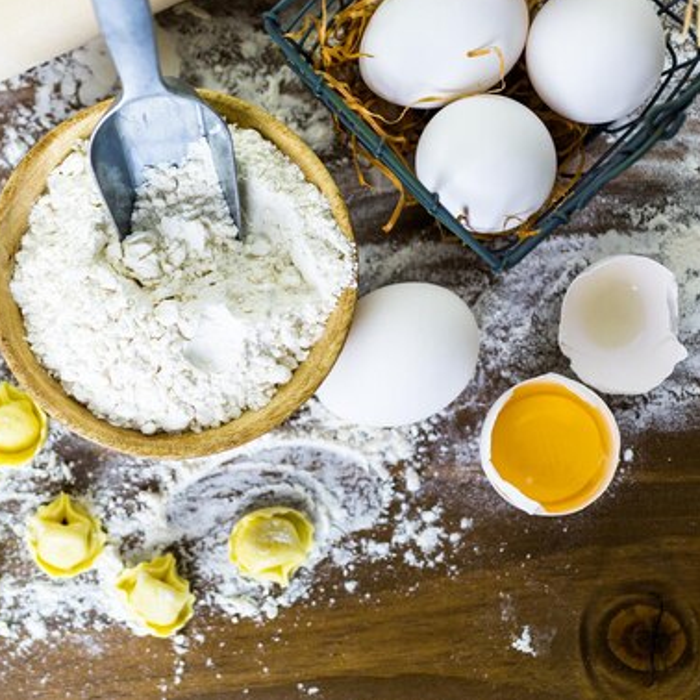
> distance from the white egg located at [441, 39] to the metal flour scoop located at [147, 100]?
approximately 3.8 in
